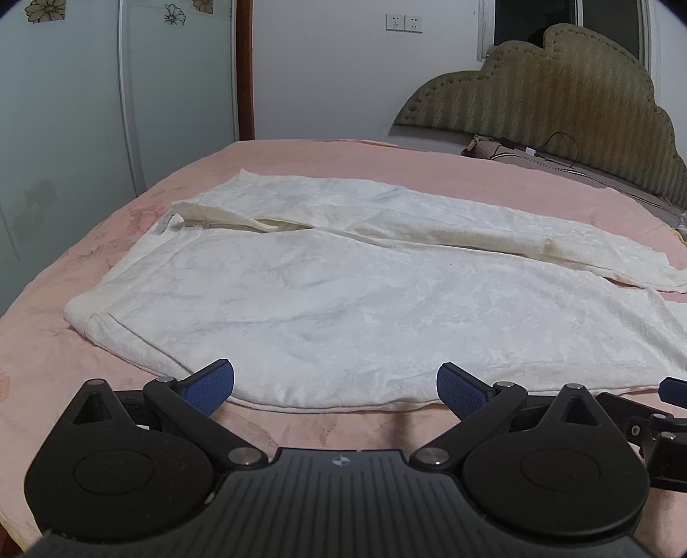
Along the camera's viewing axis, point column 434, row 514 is 4cm out.
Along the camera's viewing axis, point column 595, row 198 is 62cm out.
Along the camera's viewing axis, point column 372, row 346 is 19cm out.
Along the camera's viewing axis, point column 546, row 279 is 27cm out.
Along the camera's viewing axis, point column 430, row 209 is 37cm out.
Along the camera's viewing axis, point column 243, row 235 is 30cm out.
